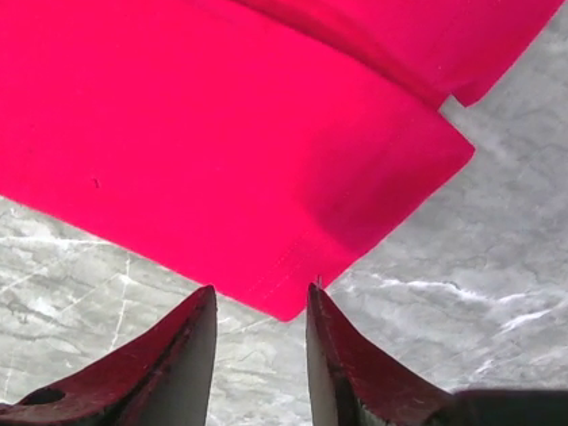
When pixel (532,275) and pixel (359,379) are compared by distance to the camera, the closer is pixel (359,379).
The 3D distance between pixel (359,379) and pixel (218,180) comes to 11.5 cm.
The depth at pixel (227,310) is 23.3 cm.
The distance from the camera to pixel (103,153) is 18.6 cm.
The distance between the lens and pixel (162,273) is 22.1 cm.
In the real scene, pixel (506,277) and pixel (532,275) are separated by 1.1 cm, point to point.
The camera's distance to pixel (506,277) comes out to 22.2 cm.
The camera is separated from pixel (218,180) by 18.6 cm.
